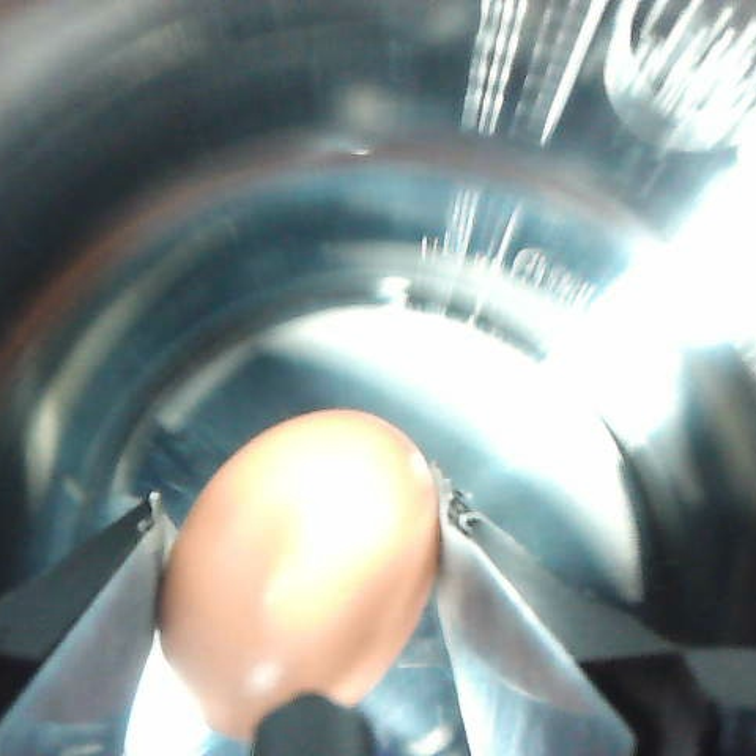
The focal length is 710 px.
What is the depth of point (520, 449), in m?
0.194
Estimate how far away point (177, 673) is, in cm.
11.2
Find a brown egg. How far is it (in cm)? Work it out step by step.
Pixel: (300, 570)
Edges: (187, 518), (411, 630)
Apparent size = sqrt((411 - 187)**2 + (630 - 518)**2) = 250 px
Actual size ~ 4.1 cm
Distance from the camera = focal length * actual size / apparent size = 710 * 4.1 / 250 = 11.6 cm
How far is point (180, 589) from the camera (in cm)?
11.4
